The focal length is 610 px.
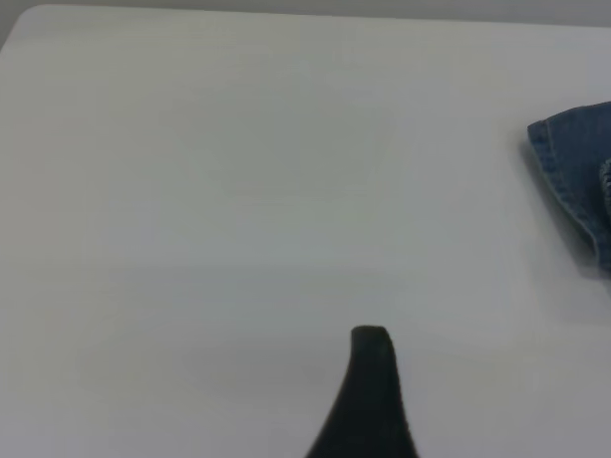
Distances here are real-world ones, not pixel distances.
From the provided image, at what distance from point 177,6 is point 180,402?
0.508m

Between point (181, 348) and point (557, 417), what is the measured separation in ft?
0.901

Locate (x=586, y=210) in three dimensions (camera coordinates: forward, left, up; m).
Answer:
(0.531, -0.242, 0.016)

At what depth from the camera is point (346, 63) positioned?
26.12 inches

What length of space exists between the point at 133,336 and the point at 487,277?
0.936 ft

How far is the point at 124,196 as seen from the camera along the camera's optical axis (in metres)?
0.527

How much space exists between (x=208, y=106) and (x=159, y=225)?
15.6 centimetres

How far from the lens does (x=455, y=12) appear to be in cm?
75.4

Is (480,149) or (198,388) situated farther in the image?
(480,149)

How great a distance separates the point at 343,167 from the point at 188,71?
202 millimetres

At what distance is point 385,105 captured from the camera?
62.2 cm

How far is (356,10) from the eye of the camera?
0.755m

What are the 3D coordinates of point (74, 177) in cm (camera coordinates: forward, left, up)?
(53.7, 20.2, 4.5)

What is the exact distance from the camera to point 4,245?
489 millimetres

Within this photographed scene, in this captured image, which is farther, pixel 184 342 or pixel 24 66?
pixel 24 66

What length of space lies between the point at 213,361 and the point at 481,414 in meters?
0.194

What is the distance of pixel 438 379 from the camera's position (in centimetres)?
44.7

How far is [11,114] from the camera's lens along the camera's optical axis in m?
0.583

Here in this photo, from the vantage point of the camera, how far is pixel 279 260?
1.624 ft

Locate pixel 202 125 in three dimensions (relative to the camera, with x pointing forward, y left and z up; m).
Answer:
(0.589, 0.099, 0.099)
